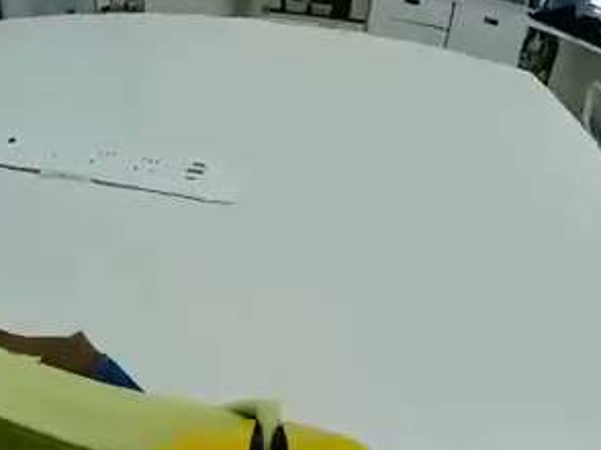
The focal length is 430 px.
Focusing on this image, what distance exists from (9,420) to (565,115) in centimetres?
74.6

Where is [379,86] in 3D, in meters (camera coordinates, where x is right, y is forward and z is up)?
(0.105, 0.536, 0.179)

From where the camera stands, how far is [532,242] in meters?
0.308

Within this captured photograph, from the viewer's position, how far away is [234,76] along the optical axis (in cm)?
51.1

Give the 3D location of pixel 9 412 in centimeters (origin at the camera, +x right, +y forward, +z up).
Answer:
(-9.9, 11.4, -6.6)

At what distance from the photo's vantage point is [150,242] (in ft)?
0.859

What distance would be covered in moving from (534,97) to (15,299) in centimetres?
74.4

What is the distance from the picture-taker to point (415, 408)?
19.1cm

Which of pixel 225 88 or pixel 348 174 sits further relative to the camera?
pixel 225 88

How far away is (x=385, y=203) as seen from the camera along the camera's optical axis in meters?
0.326

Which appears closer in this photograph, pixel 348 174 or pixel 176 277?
pixel 176 277

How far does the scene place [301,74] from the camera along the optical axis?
53.7 cm

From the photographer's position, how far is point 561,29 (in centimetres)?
184.4

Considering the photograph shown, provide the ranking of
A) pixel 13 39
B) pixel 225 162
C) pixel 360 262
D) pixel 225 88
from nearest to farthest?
1. pixel 360 262
2. pixel 225 162
3. pixel 225 88
4. pixel 13 39

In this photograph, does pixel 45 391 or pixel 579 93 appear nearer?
pixel 45 391

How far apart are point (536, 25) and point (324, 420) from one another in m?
2.271

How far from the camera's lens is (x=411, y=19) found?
183.0cm

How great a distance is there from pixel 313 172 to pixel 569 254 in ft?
0.732

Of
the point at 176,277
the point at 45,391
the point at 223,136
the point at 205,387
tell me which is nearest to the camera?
the point at 45,391

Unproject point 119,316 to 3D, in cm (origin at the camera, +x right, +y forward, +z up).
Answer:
(-9.6, 21.3, -4.9)

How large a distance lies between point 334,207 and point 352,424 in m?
0.167

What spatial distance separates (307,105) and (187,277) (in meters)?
0.279

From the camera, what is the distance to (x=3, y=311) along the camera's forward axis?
0.652 feet
